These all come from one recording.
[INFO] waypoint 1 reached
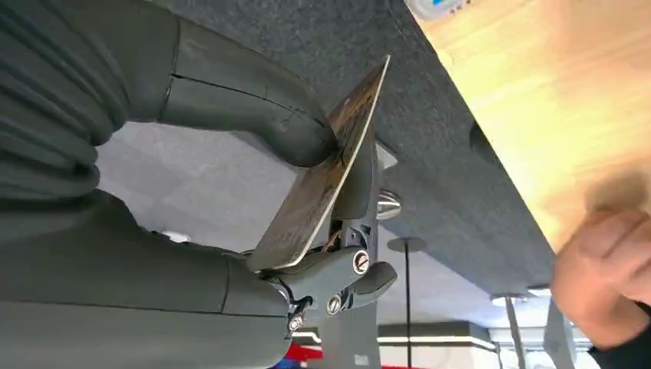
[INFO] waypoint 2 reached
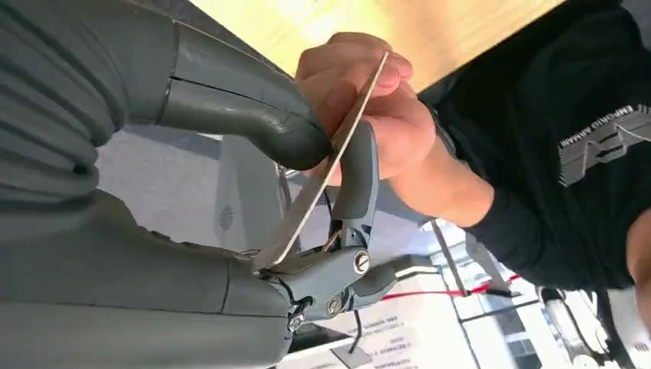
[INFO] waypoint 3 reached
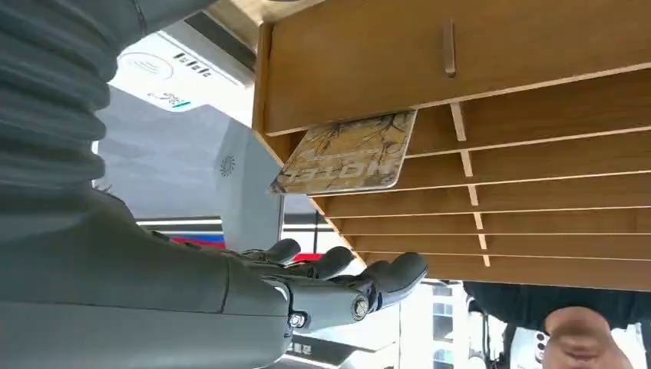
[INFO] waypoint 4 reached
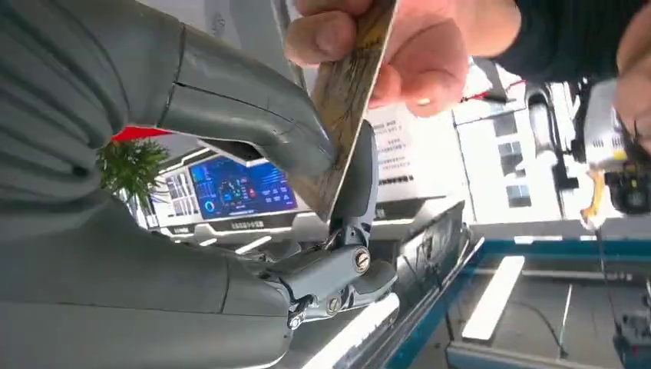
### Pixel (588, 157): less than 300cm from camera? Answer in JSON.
{"answer": true}

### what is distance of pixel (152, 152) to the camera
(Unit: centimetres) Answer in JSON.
{"answer_cm": 268}

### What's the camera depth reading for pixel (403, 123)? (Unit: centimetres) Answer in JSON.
{"answer_cm": 510}

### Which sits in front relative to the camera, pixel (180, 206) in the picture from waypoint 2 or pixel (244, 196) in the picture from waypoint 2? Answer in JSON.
{"answer": "pixel (244, 196) in the picture from waypoint 2"}

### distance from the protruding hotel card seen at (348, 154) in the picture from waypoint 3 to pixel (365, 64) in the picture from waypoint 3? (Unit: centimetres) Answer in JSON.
{"answer_cm": 5}

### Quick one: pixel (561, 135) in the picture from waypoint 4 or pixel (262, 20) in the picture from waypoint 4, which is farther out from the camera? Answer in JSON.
{"answer": "pixel (561, 135) in the picture from waypoint 4"}

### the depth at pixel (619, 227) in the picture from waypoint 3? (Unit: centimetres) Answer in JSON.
{"answer_cm": 16}

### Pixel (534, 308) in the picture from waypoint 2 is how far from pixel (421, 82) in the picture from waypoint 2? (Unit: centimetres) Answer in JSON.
{"answer_cm": 480}

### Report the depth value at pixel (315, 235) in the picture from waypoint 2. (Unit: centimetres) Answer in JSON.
{"answer_cm": 310}

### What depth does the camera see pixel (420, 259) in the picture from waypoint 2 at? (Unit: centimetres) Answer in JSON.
{"answer_cm": 499}

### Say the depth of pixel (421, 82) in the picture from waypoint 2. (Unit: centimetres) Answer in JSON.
{"answer_cm": 48}

